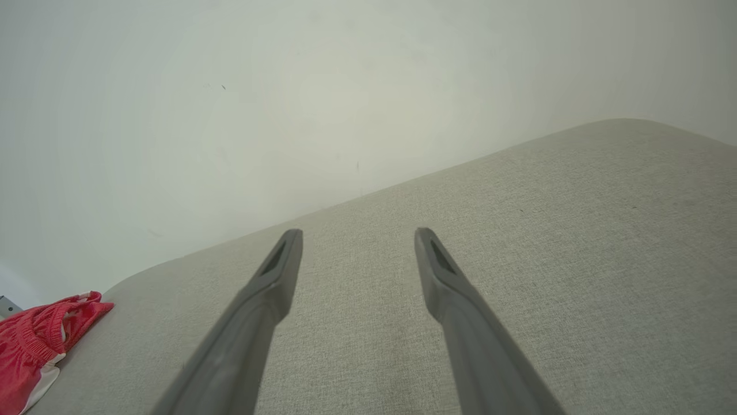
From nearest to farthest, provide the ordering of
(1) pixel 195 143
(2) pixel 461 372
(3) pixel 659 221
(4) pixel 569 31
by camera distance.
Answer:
(2) pixel 461 372
(3) pixel 659 221
(4) pixel 569 31
(1) pixel 195 143

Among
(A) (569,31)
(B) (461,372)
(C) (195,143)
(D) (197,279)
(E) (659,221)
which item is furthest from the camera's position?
(C) (195,143)

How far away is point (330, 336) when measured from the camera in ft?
0.771

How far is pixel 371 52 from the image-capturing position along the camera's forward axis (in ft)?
1.573

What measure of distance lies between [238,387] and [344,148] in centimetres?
53.0

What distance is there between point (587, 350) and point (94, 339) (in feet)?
1.849

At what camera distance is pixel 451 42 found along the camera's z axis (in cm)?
46.7

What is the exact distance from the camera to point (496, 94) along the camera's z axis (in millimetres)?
503

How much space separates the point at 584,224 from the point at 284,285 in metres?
0.262

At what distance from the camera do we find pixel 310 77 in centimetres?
50.2

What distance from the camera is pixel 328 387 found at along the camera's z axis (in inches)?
7.95

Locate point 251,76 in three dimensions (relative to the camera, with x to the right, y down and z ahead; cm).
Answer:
(-20.8, -23.5, 50.5)

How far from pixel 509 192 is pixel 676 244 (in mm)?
139

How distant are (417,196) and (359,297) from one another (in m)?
0.168

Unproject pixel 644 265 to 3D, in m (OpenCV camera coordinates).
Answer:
(0.196, 0.041, 0.192)

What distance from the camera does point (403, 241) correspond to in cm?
30.2

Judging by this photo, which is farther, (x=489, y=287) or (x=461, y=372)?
(x=489, y=287)

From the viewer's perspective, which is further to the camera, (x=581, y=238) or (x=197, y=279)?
(x=197, y=279)

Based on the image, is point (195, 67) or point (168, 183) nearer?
point (195, 67)

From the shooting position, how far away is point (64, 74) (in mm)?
511

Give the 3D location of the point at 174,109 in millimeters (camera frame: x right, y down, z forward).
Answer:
(-374, -190, 538)

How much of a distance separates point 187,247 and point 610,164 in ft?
2.724

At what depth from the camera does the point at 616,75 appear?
47.6 centimetres
